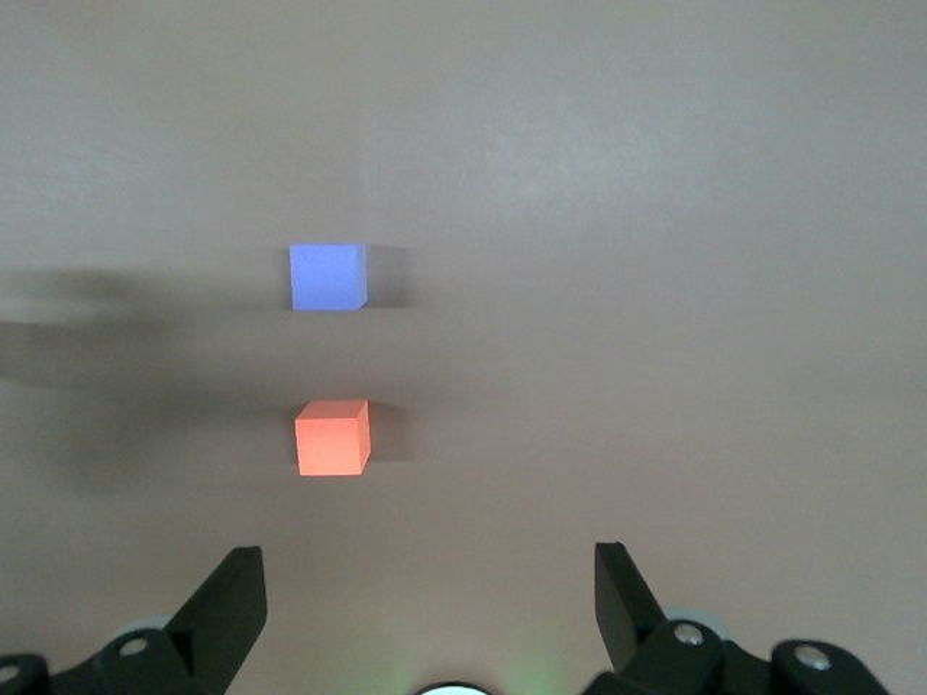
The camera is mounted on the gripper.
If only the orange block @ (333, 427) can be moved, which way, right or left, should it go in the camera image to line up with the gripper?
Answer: right
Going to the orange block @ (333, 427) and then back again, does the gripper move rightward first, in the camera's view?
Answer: no
